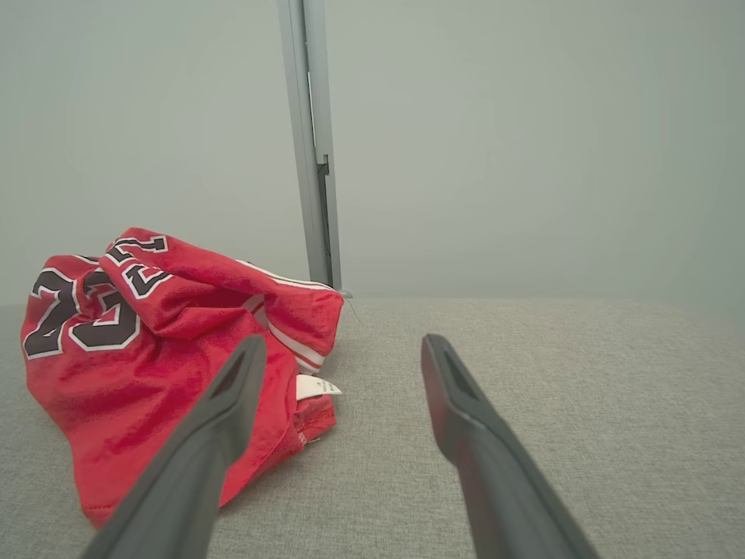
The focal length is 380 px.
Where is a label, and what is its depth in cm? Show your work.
Position in the image: (310, 387)
Endpoints: (296, 387), (336, 387)
Size in the image = 336 − 296 = 40 px
Real size ≈ 2.7 cm
Depth = focal length × real size / size in the image = 380 × 2.7 / 40 = 25.6 cm
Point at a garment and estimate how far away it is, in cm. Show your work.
Position in the image: (140, 313)
Endpoints: (31, 393), (333, 338)
Size in the image = √((333 − 31)² + (393 − 338)²) = 307 px
Real size ≈ 20.9 cm
Depth = focal length × real size / size in the image = 380 × 20.9 / 307 = 25.9 cm
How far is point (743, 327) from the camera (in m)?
0.37
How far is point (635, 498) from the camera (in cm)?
19.9
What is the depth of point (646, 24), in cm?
52.0
